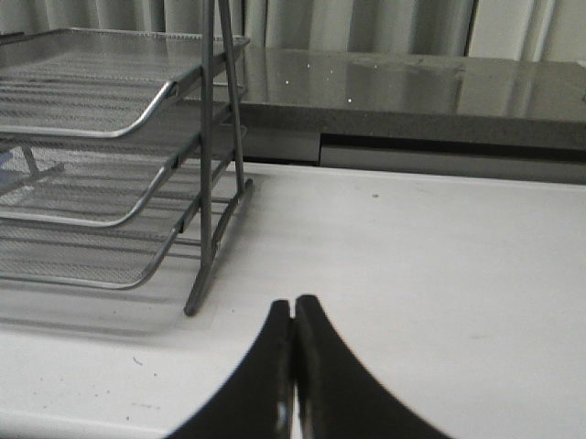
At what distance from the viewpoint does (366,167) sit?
0.696m

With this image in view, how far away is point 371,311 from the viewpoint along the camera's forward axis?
1.331 feet

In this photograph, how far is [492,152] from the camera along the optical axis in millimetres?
665

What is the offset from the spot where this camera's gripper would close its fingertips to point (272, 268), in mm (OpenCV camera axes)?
(-21, 29, 343)

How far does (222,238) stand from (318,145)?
248mm

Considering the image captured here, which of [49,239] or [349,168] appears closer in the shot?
[49,239]

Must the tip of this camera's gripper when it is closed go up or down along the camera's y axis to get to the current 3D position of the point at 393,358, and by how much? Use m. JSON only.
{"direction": "down", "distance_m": 0.086}

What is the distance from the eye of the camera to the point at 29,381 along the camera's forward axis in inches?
12.75

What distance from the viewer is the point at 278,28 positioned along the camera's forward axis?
3.755 ft

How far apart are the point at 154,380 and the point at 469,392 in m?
0.228

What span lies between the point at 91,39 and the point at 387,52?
2.515 ft

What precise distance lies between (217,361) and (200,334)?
0.111 feet

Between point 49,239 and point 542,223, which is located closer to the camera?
point 49,239

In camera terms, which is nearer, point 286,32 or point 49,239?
point 49,239

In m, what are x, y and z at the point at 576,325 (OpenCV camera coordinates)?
(0.250, 0.102, 0.397)

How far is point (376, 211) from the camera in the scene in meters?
0.579

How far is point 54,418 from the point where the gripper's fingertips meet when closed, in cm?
26.5

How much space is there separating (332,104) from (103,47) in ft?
1.061

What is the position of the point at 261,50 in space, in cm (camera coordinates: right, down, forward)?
(-7.0, -38.5, 110.0)

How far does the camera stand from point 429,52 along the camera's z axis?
3.688 ft

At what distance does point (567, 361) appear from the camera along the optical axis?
35.8 centimetres

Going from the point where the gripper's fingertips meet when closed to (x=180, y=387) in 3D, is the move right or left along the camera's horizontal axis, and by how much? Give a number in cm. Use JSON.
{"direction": "left", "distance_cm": 8.1}

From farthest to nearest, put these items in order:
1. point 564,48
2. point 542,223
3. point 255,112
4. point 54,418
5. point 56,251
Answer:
point 564,48 > point 255,112 > point 542,223 > point 56,251 > point 54,418

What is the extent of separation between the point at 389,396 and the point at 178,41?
2.077 ft

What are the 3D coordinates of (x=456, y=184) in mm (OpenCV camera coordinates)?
(243, -36, 662)

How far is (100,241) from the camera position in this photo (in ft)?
1.544

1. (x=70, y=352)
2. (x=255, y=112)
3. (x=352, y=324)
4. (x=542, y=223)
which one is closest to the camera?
(x=70, y=352)
